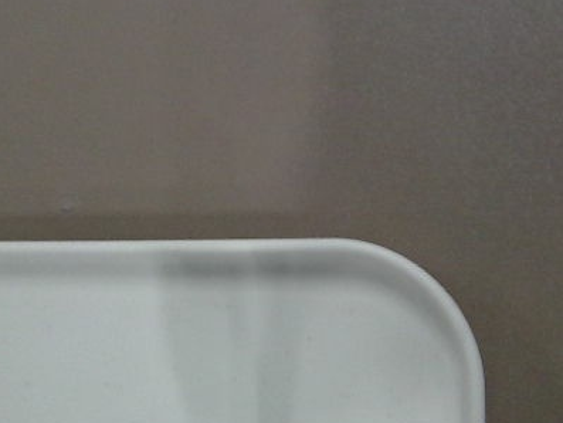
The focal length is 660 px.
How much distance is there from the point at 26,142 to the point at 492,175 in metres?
0.14

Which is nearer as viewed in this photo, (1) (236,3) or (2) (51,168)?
(1) (236,3)

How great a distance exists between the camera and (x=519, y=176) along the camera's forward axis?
16.1 cm

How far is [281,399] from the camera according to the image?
0.578ft

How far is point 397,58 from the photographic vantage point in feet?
0.56

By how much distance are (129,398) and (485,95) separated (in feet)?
0.42

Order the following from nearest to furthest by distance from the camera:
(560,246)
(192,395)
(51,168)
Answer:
1. (560,246)
2. (192,395)
3. (51,168)

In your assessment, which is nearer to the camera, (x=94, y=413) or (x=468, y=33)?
(x=468, y=33)

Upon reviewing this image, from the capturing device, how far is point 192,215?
190 millimetres

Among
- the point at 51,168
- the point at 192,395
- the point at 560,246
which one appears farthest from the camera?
the point at 51,168

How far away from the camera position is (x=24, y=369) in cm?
19.6

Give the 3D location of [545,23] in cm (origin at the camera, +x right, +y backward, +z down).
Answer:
(6.4, -15.8, -4.6)

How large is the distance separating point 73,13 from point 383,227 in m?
0.11

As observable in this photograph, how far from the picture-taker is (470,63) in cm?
16.4

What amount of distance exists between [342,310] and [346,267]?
0.01 meters

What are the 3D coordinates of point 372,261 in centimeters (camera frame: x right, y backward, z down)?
(2.3, -16.7, 1.3)

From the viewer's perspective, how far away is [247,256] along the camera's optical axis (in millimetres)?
178

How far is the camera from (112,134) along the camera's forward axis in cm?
19.7

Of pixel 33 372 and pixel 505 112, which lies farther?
pixel 33 372

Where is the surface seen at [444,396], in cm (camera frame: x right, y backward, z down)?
(4.1, -16.5, 4.7)

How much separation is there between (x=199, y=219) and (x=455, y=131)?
0.07 metres

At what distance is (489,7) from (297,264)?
82 mm

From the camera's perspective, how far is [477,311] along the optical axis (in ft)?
0.54
